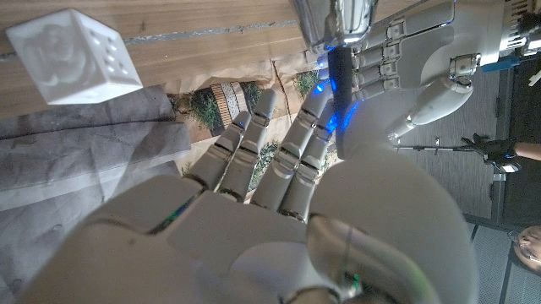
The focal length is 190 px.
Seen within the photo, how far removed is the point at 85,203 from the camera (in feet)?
1.326

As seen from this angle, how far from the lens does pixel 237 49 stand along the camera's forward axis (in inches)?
15.18

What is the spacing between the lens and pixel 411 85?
25.1 centimetres

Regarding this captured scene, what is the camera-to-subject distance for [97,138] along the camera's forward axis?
404 millimetres

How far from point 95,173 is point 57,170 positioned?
5.5 centimetres

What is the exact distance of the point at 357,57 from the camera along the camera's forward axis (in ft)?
0.891

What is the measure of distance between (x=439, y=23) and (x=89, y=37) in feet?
1.106

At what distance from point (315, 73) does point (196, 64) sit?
1.570 feet

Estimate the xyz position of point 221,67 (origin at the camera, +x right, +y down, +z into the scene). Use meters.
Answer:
(-0.134, -0.215, 0.480)

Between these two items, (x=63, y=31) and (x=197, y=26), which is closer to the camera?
(x=63, y=31)

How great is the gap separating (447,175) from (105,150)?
2.163 metres

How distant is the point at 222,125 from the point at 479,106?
5.667 feet

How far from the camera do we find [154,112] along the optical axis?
455 mm

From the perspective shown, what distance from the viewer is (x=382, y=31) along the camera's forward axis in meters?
0.245

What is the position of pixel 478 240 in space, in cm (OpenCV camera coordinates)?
(158.6, 58.7, 147.0)

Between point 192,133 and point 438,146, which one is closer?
point 192,133

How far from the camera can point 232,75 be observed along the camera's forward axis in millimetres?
542

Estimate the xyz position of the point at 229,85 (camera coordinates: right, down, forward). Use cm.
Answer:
(-12.6, -19.2, 53.8)

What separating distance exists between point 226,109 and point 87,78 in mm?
386

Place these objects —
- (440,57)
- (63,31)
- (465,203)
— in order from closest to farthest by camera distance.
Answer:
(63,31) → (440,57) → (465,203)

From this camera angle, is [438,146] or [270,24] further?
[438,146]

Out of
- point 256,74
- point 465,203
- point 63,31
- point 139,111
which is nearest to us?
point 63,31

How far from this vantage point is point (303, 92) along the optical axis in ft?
2.242
